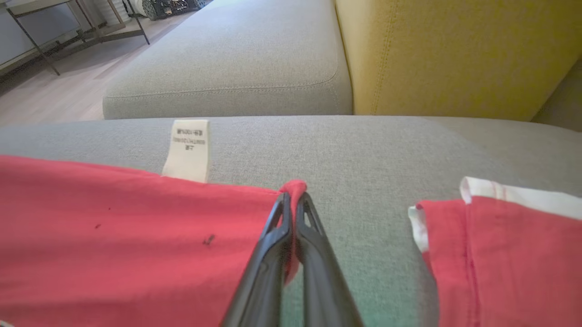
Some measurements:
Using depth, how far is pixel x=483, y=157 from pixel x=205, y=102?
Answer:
44.2cm
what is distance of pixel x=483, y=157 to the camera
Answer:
20.6cm
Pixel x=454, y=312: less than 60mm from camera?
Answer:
no
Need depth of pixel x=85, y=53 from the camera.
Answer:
186.3cm
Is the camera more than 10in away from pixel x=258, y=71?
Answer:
yes
